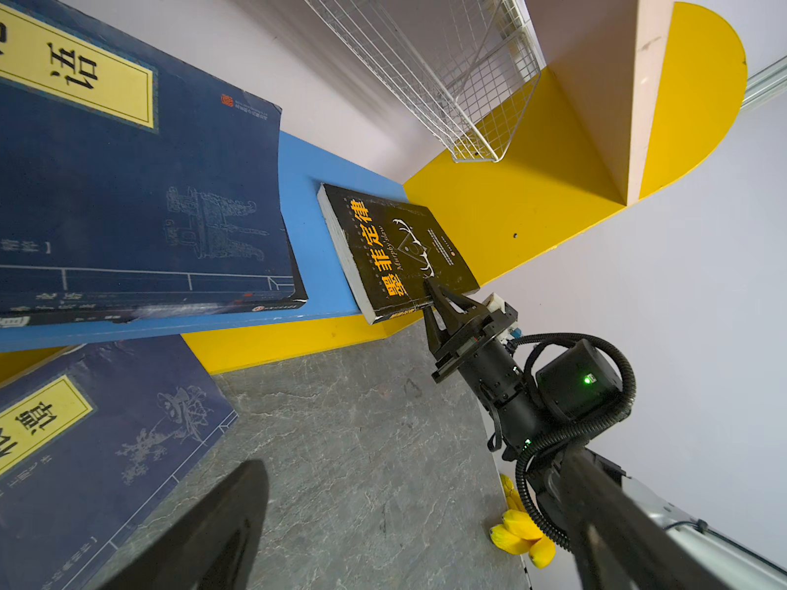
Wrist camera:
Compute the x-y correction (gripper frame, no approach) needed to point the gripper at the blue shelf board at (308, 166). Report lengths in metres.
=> In the gripper's frame, pointing the fingers straight at the blue shelf board at (308, 166) calls for a shift of 0.105 metres to the left and 0.038 metres up.
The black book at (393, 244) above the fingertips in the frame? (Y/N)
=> Y.
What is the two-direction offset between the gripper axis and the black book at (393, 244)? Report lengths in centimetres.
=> Aligning the claw with the black book at (393, 244) in the gripper frame takes 1.2 centimetres to the left and 4.4 centimetres down.
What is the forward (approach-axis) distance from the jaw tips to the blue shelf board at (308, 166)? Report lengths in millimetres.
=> 325 millimetres or so.
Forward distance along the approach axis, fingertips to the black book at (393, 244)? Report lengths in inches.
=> 12.5 inches from the fingertips.
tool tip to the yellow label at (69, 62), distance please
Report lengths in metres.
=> The yellow label at (69, 62) is 0.229 metres away.
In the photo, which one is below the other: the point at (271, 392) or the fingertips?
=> The fingertips appear below the point at (271, 392) in the photo.
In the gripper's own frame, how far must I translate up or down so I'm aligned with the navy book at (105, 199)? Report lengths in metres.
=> The gripper's vertical error to the navy book at (105, 199), expressed in its own frame, is 0.053 metres up.
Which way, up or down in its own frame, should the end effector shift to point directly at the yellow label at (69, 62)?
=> In the gripper's frame, pointing straight at the yellow label at (69, 62) requires the gripper to move up.
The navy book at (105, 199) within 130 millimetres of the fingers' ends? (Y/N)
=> N
